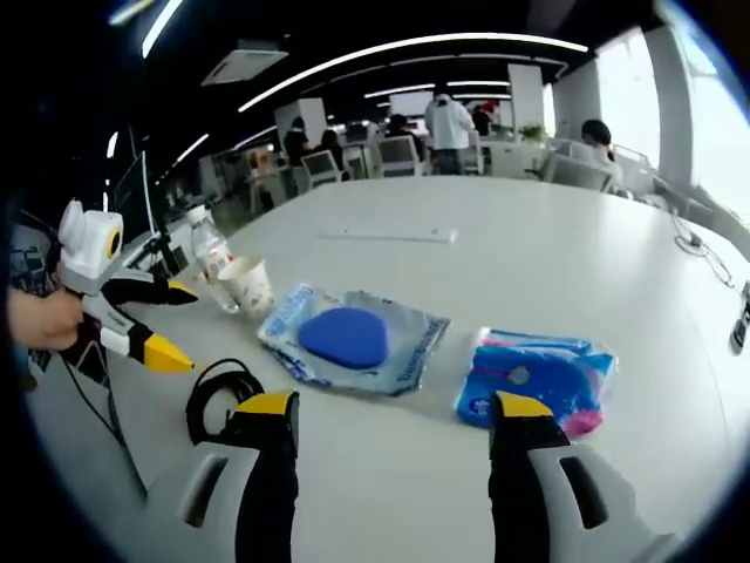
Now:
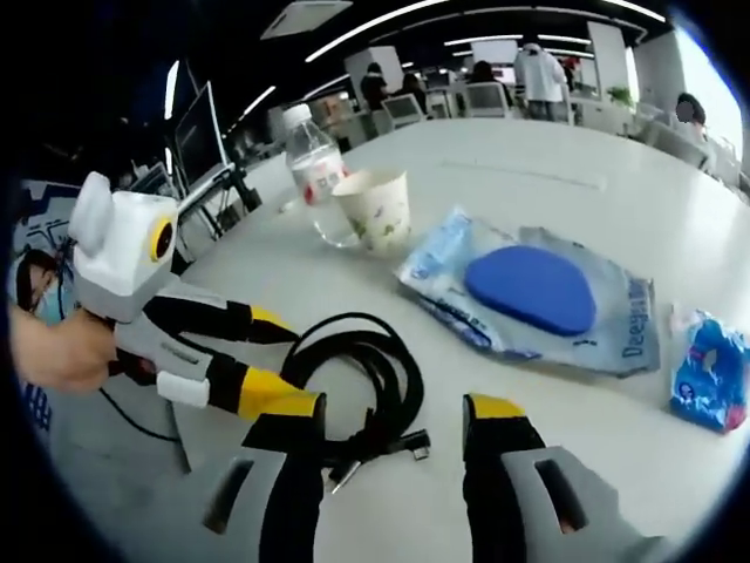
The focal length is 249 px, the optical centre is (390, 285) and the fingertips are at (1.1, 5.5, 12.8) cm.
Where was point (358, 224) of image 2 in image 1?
[235, 299]
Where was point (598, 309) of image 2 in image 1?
[389, 348]
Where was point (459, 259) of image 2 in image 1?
[298, 321]
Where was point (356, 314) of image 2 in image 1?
[230, 360]
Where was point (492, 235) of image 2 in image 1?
[324, 301]
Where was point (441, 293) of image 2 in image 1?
[280, 345]
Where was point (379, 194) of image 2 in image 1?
[246, 277]
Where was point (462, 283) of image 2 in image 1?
[296, 337]
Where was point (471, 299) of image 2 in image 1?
[300, 348]
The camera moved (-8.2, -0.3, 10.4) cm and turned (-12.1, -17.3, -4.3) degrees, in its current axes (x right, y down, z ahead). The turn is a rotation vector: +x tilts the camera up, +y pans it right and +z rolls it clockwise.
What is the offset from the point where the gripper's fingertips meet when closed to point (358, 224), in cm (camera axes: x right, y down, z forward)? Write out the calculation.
Same point in image 1: (235, 299)
Lens distortion: too large to triangulate
Estimated depth ≈ 22.9 cm
Right of the camera ≈ -3.0 cm
Down from the camera ≈ -5.8 cm
From the fingertips = (right, down, depth) − fingertips = (-3.0, -5.8, 22.9) − (1.1, 5.5, 12.8) = (-4.1, -11.3, 10.1) cm
Is that point where the fingertips would close? no
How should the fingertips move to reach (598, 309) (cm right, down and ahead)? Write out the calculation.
Same point in image 1: (389, 348)
Lens distortion: too large to triangulate
Estimated depth ≈ 13.4 cm
Right of the camera ≈ 15.2 cm
Down from the camera ≈ 1.7 cm
From the fingertips = (right, down, depth) − fingertips = (15.2, 1.7, 13.4) − (1.1, 5.5, 12.8) = (14.1, -3.8, 0.6) cm
Is that point where the fingertips would close? no
